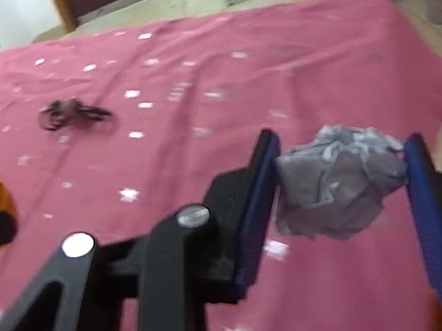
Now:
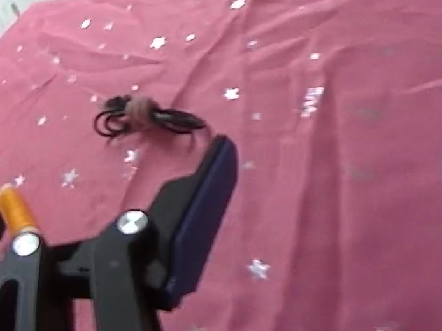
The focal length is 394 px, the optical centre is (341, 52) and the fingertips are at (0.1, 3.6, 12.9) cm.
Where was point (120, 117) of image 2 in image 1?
[59, 114]
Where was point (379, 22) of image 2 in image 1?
[237, 36]
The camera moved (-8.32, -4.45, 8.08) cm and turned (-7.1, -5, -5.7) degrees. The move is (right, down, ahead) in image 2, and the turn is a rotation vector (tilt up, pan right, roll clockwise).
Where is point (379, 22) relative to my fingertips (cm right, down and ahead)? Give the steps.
In image 1: (237, 36)
Lens distortion: small
Corrected for the turn = (237, 36) rotated by (7.1, 5, 5.7) degrees = (276, -21)
Parallax in x = 276 - 379 = -103 px
Pixels from centre = 276 - 341 = -65 px
Depth = (focal length * move right - pixels from centre * move ahead) / parallax = (394 * (-8.32) - (-65) * 8.08) / (-103) = (-3278.08 - (-525.2)) / (-103) = -2752.88 / (-103) = 26.7 cm
Right of the camera = (x - centre x) * depth / focal length = (379 - 341) * 26.7 / 394 = 2.6 cm
Down from the camera = (y - centre y) * depth / focal length = (22 - 52) * 26.7 / 394 = -2.0 cm
Offset = (right, down, depth) - fingertips = (2.6, -2.0, 26.7) - (0.1, 3.6, 12.9) = (2.5, -5.6, 13.8) cm
Between the fingers? no
